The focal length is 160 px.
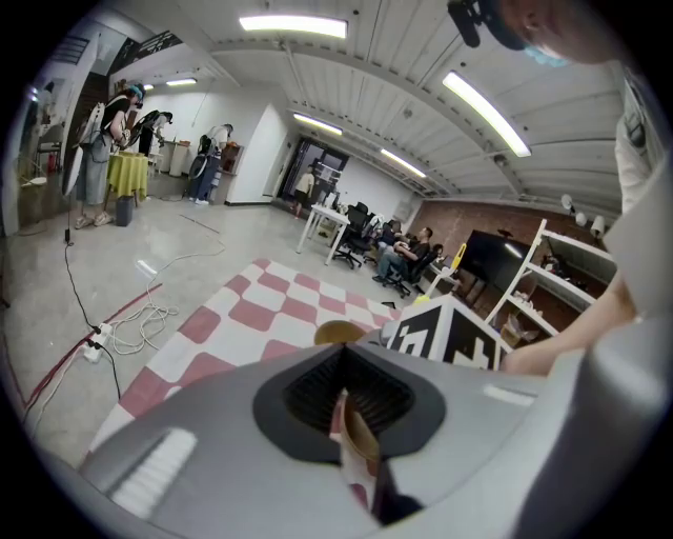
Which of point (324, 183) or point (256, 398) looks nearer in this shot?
point (256, 398)

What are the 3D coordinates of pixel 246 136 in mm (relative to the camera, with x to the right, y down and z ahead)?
(-1881, -2706, 2418)

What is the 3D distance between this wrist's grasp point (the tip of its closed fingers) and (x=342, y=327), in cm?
19.8

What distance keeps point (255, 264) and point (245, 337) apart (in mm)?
252

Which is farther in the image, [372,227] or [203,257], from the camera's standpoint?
[372,227]

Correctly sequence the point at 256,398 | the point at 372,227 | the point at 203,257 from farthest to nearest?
the point at 372,227 > the point at 203,257 > the point at 256,398

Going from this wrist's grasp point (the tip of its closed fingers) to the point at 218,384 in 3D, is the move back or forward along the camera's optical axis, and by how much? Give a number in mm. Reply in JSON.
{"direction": "back", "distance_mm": 61}

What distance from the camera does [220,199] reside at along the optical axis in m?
2.73

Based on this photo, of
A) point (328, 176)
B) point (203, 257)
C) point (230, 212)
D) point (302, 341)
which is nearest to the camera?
point (302, 341)

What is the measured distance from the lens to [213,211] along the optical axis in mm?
2362

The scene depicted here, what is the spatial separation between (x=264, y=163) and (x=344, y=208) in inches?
94.00

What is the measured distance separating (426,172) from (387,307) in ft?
13.95

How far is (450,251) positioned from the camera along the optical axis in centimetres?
316.0

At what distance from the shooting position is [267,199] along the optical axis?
14.657 ft

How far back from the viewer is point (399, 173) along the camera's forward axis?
170.04 inches

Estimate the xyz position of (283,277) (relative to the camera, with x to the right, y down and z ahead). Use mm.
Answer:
(-162, 28, 452)

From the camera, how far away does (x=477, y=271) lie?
1934 millimetres

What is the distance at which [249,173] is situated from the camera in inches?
120.21

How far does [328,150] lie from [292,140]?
3.881 feet

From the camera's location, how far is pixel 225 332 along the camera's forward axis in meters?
0.22

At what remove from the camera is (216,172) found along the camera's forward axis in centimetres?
230.5

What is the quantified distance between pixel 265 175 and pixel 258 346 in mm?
4704

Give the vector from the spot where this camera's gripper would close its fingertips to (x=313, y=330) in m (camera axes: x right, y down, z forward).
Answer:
(-0.061, 0.083, 0.222)

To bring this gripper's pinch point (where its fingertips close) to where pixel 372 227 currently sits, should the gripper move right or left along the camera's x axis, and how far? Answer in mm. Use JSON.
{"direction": "right", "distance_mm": 828}

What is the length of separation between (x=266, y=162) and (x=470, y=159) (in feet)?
14.71

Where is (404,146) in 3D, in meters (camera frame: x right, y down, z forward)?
(1.535, -2.824, 3.001)

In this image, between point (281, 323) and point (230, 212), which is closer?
point (281, 323)
